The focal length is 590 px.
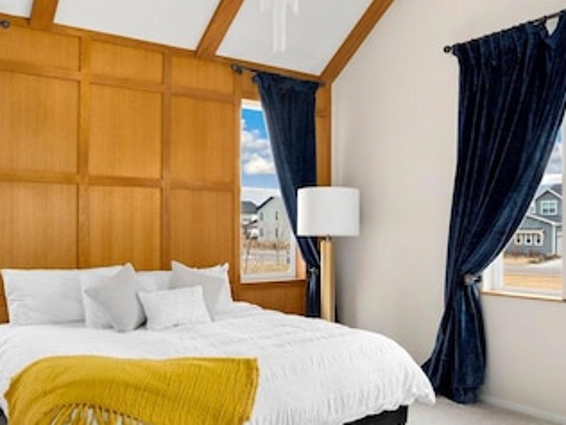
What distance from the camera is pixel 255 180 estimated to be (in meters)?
5.30

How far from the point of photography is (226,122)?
5.03 m

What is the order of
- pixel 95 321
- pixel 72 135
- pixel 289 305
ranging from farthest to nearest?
pixel 289 305
pixel 72 135
pixel 95 321

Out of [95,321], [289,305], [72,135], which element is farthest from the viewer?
[289,305]

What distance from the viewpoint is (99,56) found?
14.6 ft

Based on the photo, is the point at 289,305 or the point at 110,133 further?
the point at 289,305

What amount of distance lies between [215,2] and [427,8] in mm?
1639

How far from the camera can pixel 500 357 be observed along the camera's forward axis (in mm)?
4084

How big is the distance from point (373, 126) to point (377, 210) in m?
0.73

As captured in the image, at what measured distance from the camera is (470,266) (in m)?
4.14

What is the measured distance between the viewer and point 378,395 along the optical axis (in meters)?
3.02

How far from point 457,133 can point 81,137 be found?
2752 mm

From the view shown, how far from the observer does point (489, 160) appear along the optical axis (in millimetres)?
4059

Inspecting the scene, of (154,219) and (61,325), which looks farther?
(154,219)

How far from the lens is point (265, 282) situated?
514 cm

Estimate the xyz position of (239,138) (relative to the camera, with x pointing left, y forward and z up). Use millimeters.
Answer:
(380, 5092, 620)

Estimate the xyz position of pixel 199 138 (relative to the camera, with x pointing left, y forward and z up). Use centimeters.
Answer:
(69, 487, 59)

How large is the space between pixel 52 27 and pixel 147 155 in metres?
1.09

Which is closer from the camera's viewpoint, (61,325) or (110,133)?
(61,325)

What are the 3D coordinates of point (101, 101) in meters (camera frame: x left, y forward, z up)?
(1.36, 4.42, 0.82)

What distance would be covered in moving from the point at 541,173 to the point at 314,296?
2.22m

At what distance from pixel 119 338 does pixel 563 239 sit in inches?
112

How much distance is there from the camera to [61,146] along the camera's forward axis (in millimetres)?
4246
